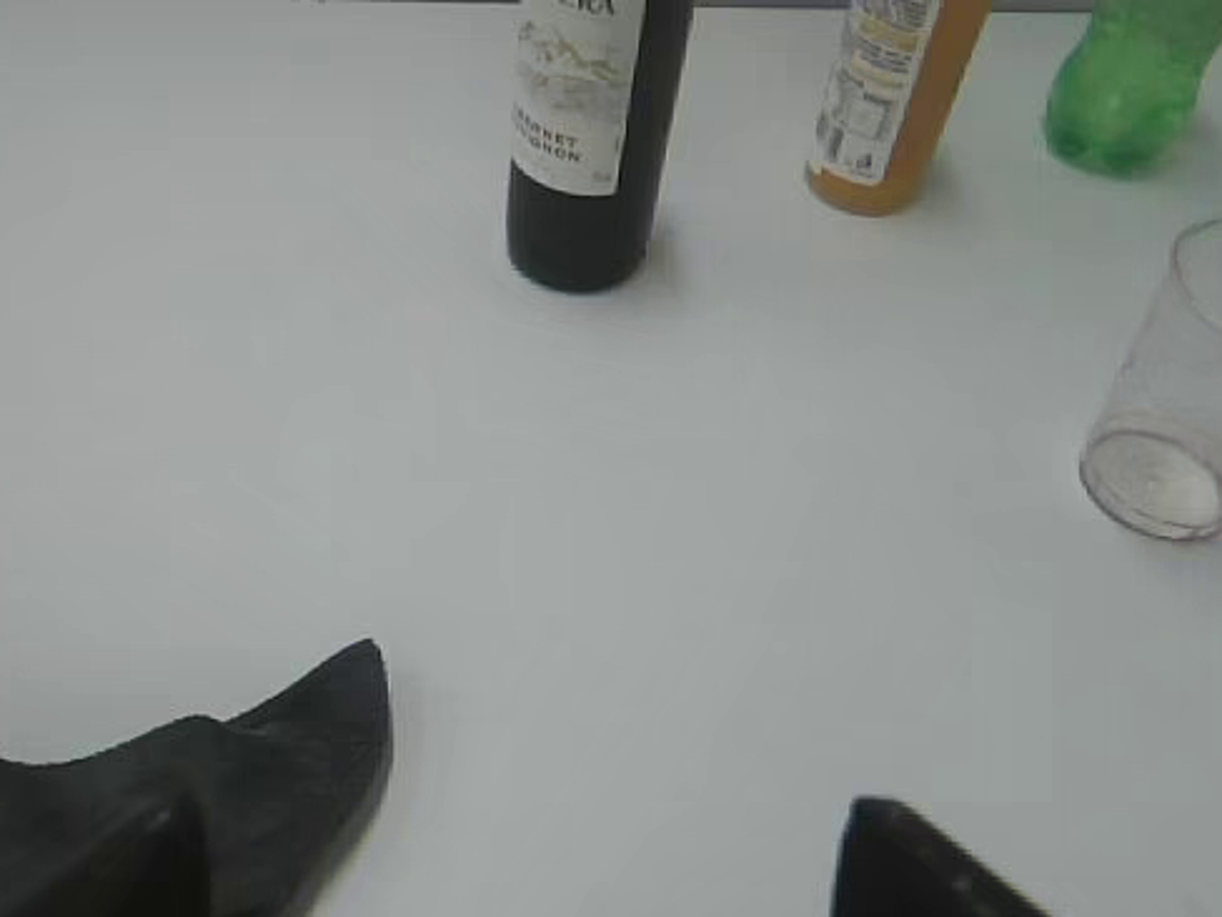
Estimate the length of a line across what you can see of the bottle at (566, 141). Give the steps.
Actual span ≈ 5.2 cm
Edge pixels: (514, 138), (664, 147)
Span in pixels = √((664 − 514)² + (147 − 138)²) = 150 px
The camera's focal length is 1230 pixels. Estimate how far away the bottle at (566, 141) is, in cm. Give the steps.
Distance from the camera = focal length × actual span ÷ span in pixels = 1230 × 5.2 ÷ 150 = 42.6 cm
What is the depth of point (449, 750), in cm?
33.8
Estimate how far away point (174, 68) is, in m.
0.54
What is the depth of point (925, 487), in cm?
42.6
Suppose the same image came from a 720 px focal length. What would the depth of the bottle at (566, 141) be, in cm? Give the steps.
Distance from the camera = focal length × actual span ÷ span in pixels = 720 × 5.2 ÷ 150 = 25.0 cm
